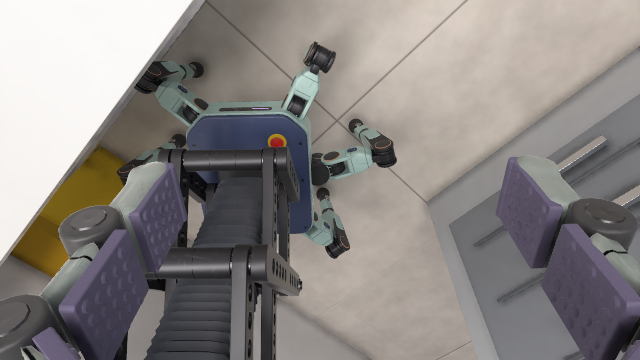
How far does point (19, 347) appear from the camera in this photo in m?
0.08

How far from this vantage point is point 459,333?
1863mm

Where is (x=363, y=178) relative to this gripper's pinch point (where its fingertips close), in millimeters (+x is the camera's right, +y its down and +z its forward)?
(144, -8, 1305)

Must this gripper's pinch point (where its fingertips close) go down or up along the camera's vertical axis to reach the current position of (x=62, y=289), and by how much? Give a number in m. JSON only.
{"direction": "down", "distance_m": 0.022}

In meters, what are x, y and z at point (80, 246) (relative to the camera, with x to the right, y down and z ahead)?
(-0.060, 0.017, 0.104)

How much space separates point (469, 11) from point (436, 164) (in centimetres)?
48.7

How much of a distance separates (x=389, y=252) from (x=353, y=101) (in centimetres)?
64.0

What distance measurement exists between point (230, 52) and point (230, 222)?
1.921 ft

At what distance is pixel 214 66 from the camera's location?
1.25 m

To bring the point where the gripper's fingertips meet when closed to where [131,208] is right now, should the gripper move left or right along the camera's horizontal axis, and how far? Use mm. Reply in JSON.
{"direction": "left", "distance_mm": 58}

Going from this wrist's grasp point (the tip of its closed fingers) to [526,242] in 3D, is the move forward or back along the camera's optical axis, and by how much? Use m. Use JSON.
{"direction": "back", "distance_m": 0.018}

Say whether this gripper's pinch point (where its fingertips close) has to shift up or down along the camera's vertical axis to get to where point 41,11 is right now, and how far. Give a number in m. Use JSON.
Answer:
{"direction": "up", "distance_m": 0.188}

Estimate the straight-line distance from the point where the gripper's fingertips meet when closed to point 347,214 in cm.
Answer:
139.7

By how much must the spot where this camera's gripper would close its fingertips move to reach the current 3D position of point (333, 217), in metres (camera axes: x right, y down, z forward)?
(0.037, 0.118, 1.203)

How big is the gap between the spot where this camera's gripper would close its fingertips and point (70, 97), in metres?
0.50

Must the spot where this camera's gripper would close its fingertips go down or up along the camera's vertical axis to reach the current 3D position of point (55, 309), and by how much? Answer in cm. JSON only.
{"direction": "down", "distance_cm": 2.6}

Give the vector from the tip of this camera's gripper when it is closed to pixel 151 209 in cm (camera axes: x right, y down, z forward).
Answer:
(-5.5, 0.6, -2.1)

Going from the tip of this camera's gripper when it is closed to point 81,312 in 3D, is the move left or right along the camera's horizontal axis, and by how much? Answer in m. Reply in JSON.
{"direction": "left", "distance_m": 0.056}

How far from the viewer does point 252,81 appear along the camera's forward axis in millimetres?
1271

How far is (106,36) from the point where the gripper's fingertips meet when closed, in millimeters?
447
